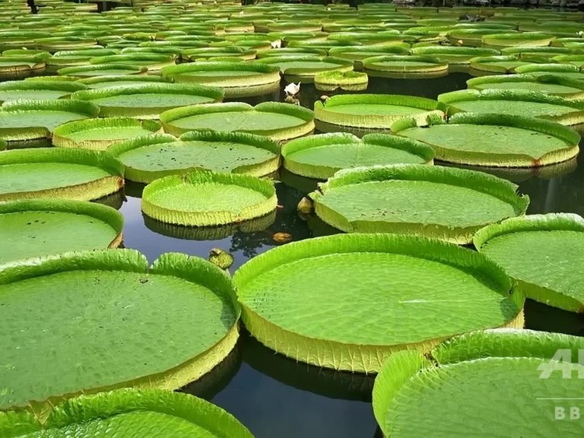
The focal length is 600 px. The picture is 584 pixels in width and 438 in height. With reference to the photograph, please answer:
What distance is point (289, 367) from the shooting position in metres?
1.86

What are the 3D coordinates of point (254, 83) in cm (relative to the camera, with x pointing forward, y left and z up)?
(634, 39, 142)

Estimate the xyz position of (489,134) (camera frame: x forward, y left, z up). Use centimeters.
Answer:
(407, -135, 58)

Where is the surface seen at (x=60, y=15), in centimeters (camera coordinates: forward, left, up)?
(1372, 525, 460)

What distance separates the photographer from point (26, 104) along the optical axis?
16.0 ft

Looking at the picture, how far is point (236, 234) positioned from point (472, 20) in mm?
10782

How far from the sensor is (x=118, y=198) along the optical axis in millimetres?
3241

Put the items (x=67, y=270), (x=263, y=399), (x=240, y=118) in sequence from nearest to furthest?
(x=263, y=399)
(x=67, y=270)
(x=240, y=118)

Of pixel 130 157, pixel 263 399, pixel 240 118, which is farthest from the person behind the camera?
pixel 240 118

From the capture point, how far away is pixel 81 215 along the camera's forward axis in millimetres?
2736

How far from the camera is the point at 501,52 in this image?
7.80 m

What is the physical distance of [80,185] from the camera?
3.03 meters

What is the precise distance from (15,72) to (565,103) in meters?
6.16

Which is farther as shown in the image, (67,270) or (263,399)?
(67,270)

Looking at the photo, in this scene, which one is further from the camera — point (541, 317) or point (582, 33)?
point (582, 33)

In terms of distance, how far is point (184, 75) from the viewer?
242 inches

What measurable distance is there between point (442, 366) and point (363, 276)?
1.93 feet

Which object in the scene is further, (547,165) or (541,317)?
(547,165)

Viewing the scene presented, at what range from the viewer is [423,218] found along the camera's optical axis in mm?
2662

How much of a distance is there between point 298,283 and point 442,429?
0.81m

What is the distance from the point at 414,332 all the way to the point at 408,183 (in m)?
1.45

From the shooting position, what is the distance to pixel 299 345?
1775 mm

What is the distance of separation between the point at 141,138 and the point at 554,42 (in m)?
6.74
